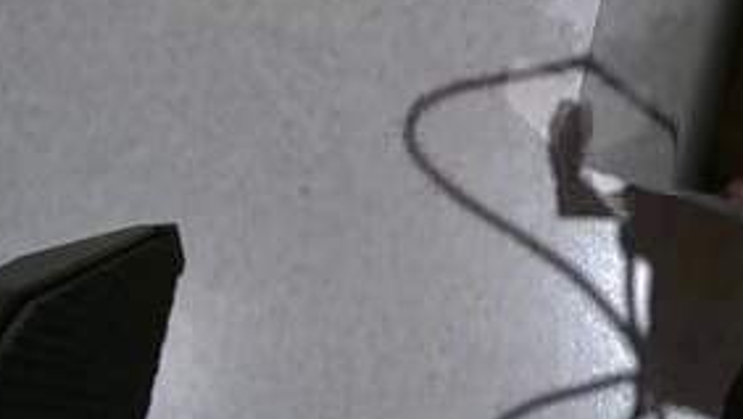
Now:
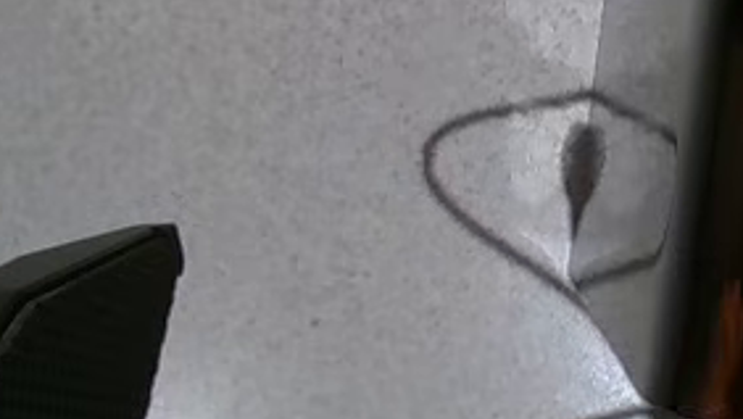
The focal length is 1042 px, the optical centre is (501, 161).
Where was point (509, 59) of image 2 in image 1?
out of view
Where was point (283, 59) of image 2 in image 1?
out of view
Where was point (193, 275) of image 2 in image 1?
[186, 136]
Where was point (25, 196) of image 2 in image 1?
[17, 45]
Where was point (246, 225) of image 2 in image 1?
[243, 88]
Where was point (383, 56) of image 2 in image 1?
out of view
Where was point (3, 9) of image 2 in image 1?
out of view
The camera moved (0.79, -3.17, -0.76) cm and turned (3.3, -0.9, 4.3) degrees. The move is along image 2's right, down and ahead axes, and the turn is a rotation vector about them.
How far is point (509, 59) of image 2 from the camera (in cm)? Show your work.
In image 1: out of view, so can't triangulate
Depth ≈ 54.1 cm
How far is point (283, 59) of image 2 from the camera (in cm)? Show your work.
In image 1: out of view, so can't triangulate
Depth ≈ 56.5 cm
